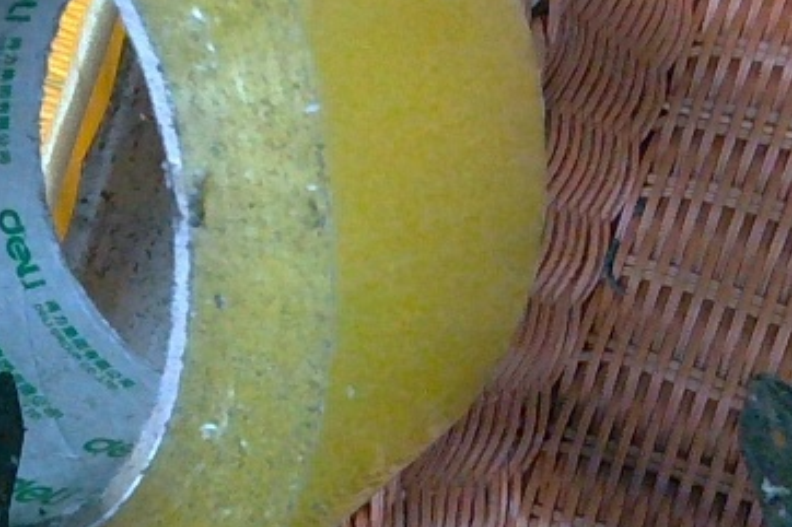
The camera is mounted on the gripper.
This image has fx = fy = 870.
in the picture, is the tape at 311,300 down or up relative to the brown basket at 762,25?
down

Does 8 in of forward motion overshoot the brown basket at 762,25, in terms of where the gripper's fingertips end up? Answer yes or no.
yes

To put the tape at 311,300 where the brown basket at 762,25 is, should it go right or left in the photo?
right

